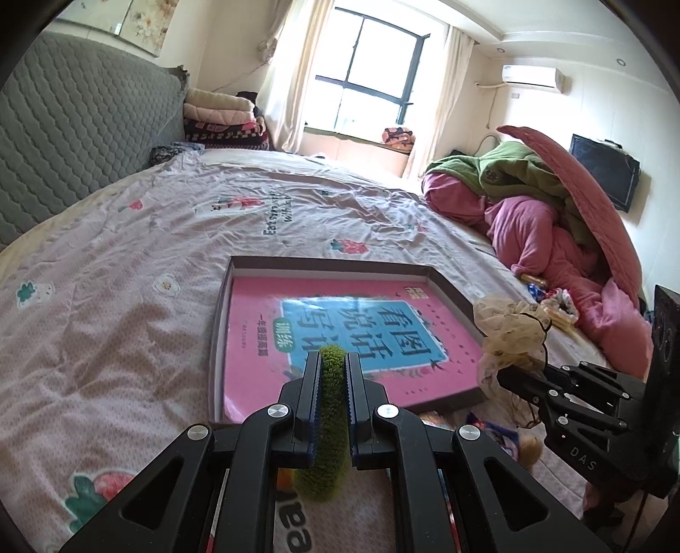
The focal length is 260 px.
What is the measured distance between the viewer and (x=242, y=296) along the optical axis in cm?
29.1

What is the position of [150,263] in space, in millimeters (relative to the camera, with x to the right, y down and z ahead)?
(-244, -37, 281)

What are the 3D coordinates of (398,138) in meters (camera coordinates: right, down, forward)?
(0.723, -1.767, 2.594)

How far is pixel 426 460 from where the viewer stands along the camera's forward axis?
0.052 m

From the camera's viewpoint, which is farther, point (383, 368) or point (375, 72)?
point (375, 72)

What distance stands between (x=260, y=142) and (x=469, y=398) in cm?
195.2

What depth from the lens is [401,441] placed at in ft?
0.198

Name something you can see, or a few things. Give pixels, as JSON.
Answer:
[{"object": "green ring", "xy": [330, 409]}]

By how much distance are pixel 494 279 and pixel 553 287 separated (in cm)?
23.3

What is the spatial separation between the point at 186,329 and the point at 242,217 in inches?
11.60

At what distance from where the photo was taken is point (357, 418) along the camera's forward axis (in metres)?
0.073

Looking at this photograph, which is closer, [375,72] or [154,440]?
[154,440]

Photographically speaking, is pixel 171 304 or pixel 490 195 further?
pixel 490 195

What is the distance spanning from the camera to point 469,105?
2383 millimetres

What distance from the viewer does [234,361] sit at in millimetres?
213

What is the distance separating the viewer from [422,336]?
0.295m

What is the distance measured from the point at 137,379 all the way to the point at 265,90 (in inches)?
106.05

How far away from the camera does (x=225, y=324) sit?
240 millimetres
